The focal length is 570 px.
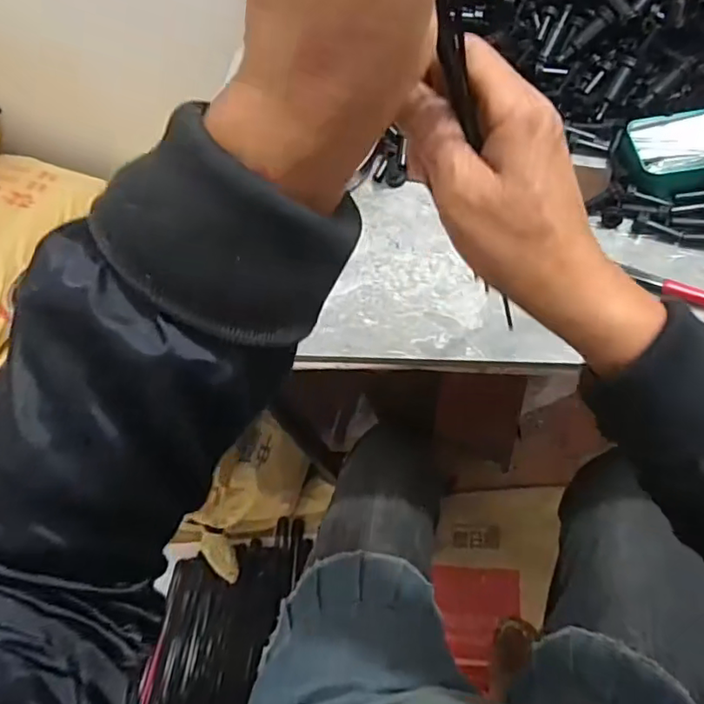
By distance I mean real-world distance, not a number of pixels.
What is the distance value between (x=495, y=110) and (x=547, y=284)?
7.2 cm

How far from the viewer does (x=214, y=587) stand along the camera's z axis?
1191mm

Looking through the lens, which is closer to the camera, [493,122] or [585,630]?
[493,122]

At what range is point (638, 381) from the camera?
0.224 metres

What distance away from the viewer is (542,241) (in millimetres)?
209

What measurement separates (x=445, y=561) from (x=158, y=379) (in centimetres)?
109.8

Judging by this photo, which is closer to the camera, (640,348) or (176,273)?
(176,273)

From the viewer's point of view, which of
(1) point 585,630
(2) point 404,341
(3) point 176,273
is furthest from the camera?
(1) point 585,630

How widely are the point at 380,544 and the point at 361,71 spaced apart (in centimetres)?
54.7

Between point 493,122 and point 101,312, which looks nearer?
point 101,312

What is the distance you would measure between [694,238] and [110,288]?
45.4 cm

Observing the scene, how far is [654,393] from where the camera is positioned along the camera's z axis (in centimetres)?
22.1

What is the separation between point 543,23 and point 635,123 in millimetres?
164

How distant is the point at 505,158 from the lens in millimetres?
206

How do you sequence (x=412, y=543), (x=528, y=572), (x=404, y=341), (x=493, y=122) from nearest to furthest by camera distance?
(x=493, y=122) < (x=404, y=341) < (x=412, y=543) < (x=528, y=572)

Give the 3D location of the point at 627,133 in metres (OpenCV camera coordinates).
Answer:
(0.247, -0.196, 0.459)

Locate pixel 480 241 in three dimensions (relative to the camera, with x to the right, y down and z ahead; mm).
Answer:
(51, -44, 215)

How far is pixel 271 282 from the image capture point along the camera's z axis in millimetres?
176

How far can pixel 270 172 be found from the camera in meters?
0.150

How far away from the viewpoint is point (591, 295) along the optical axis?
0.217m

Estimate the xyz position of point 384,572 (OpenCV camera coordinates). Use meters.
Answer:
(0.035, 0.206, 0.583)

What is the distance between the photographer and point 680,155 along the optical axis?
0.448 m

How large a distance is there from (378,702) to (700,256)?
1.439 ft
